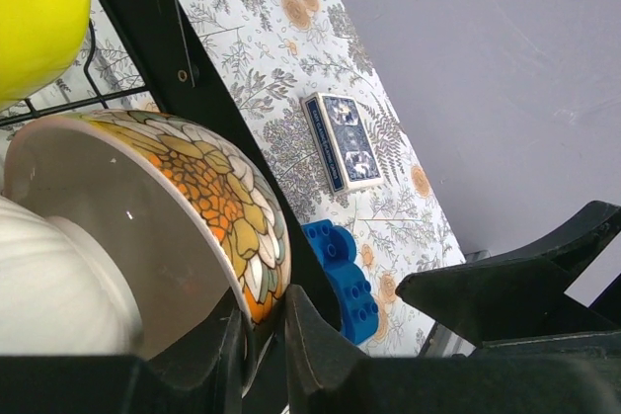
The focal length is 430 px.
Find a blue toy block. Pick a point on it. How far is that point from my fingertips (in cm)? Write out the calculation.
Where the fingertips would meet: at (267, 289), depth ≈ 14.9 cm
Blue toy block: at (331, 238), depth ≈ 31.9 cm
Forward = object depth - fingertip depth = 31.9 - 14.9 = 17.0 cm
Right of the fingertips ≈ 4.5 cm
Down from the fingertips ≈ -1.7 cm
Distance = √(forward² + right² + down²) = √(17.0² + 4.5² + (-1.7)²) = 17.7 cm
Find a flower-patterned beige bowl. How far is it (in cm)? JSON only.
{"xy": [174, 169], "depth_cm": 11.1}
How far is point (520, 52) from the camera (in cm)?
47.1
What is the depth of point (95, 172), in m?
0.130
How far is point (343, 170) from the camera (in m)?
0.364
